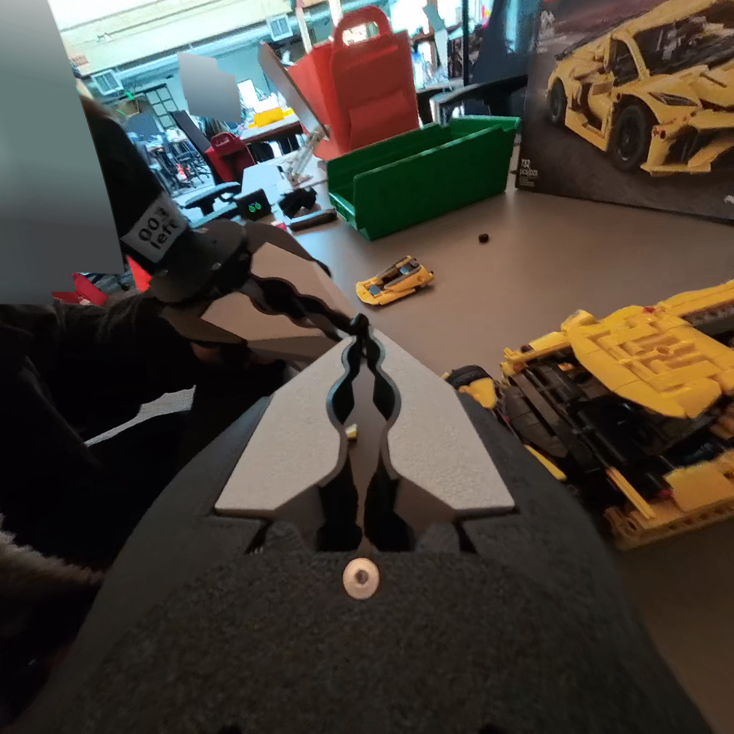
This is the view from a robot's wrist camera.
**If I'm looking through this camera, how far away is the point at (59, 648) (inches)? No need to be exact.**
Somewhere near 8 in.

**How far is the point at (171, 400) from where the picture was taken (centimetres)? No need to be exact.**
About 37 cm.

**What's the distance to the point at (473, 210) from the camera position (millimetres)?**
Estimated at 526 mm.

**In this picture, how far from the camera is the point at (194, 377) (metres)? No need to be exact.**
I'd estimate 0.34 m.

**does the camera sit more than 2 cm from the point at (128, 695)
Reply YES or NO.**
YES

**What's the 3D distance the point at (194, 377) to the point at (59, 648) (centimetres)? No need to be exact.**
22 cm or so.

